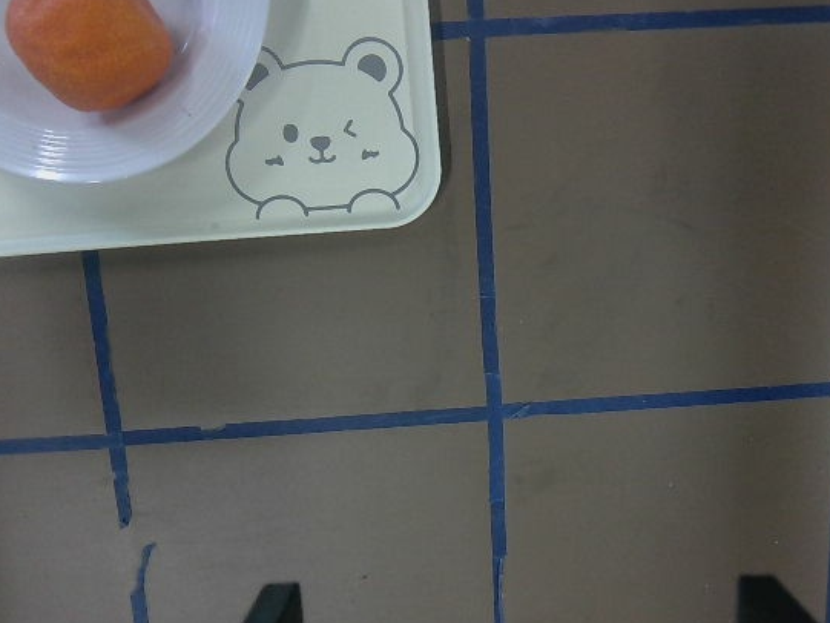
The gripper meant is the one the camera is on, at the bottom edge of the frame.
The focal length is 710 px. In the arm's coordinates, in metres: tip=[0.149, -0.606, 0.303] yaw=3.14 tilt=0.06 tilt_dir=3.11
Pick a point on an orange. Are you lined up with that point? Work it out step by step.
Orange: at (85, 31)
Going straight down, the gripper lands at: (455, 374)
Offset right in the image ~ -0.182 m
Offset up in the image ~ 0.192 m
Image right, in the arm's axes = (cos(yaw), sin(yaw)) = (cos(3.14), sin(3.14)) = (-1.000, 0.002)
Image up, in the arm's axes = (-sin(yaw), cos(yaw)) = (-0.002, -1.000)
Move = offset right * image right + offset up * image up = -0.182 * (-1.000, 0.002) + 0.192 * (-0.002, -1.000) = (0.182, -0.192) m
Target = tip + move = (0.149, -0.606) + (0.182, -0.192) = (0.331, -0.798) m
Distance to move = sqrt(0.182**2 + (-0.192)**2) = 0.265 m
Lined up (within 0.02 m)? 0.265 >= 0.02, so no
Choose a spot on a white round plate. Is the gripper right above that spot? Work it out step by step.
White round plate: at (23, 131)
Going straight down, the gripper lands at: (455, 374)
Offset right in the image ~ -0.251 m
Offset up in the image ~ 0.156 m
Image right, in the arm's axes = (cos(yaw), sin(yaw)) = (cos(3.14), sin(3.14)) = (-1.000, 0.002)
Image up, in the arm's axes = (-sin(yaw), cos(yaw)) = (-0.002, -1.000)
Move = offset right * image right + offset up * image up = -0.251 * (-1.000, 0.002) + 0.156 * (-0.002, -1.000) = (0.251, -0.157) m
Target = tip + move = (0.149, -0.606) + (0.251, -0.157) = (0.400, -0.763) m
Distance to move = sqrt(0.251**2 + (-0.157)**2) = 0.296 m
Lined up (within 0.02 m)? 0.296 >= 0.02, so no
